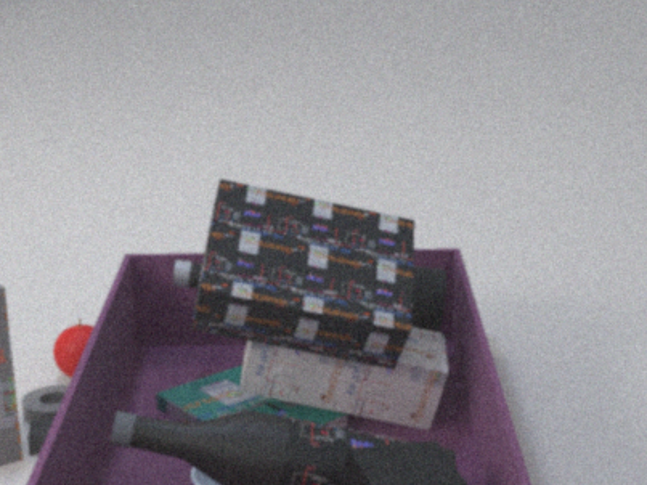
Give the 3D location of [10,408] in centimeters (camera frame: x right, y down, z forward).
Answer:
(-31.3, 16.6, 134.9)

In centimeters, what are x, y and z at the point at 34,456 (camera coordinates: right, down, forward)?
(-29.6, 21.9, 137.9)

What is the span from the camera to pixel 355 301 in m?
1.335

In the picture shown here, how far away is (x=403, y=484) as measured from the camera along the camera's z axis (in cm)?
109.4

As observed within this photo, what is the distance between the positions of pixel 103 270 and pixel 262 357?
2.007 ft

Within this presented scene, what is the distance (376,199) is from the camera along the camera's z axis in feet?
7.354

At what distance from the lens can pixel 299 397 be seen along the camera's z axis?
1.398 m

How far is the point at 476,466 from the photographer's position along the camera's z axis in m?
1.335

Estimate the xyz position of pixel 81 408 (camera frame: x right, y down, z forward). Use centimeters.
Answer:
(-22.9, 15.7, 127.3)

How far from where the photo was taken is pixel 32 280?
6.215 feet

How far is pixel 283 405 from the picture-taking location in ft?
4.709

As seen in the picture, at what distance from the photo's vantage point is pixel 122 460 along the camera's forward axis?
136.2 cm

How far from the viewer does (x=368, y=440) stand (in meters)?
1.187
